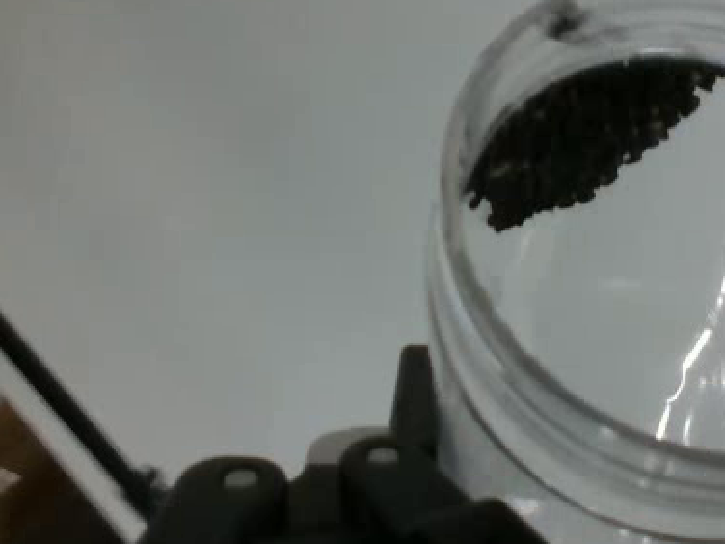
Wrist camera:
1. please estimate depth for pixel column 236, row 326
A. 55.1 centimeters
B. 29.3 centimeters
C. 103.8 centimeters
C. 103.8 centimeters
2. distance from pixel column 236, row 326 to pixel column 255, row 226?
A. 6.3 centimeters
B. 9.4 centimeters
B. 9.4 centimeters
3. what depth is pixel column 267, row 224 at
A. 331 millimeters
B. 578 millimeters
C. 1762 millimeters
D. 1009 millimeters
D. 1009 millimeters
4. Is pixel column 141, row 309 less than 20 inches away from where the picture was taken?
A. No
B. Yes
A. No
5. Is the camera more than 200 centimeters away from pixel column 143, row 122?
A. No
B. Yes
A. No
